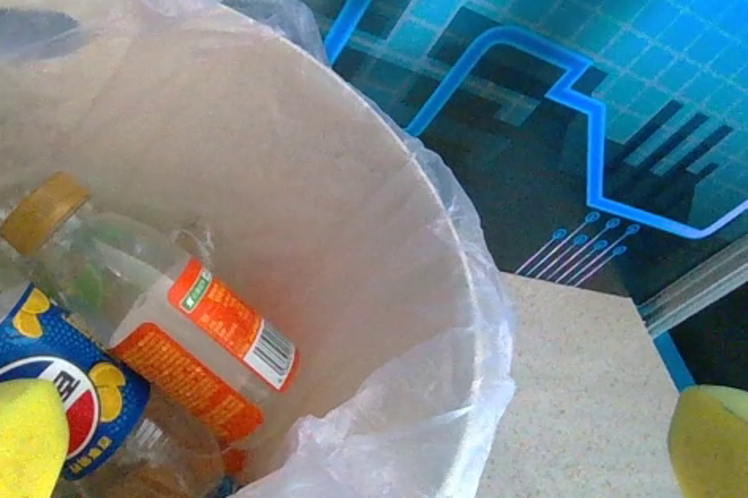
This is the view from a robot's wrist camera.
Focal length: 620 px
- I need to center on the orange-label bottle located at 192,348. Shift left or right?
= left
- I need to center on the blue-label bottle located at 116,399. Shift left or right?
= left
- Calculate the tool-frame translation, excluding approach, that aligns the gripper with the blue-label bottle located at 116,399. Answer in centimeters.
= 11.4 left, 14.0 down
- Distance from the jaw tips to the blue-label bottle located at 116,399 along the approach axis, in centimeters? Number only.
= 13.6
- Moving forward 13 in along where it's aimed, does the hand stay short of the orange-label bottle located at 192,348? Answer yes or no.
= No
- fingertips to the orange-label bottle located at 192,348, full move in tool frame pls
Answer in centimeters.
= 7.9 left, 11.9 down, 14.8 forward
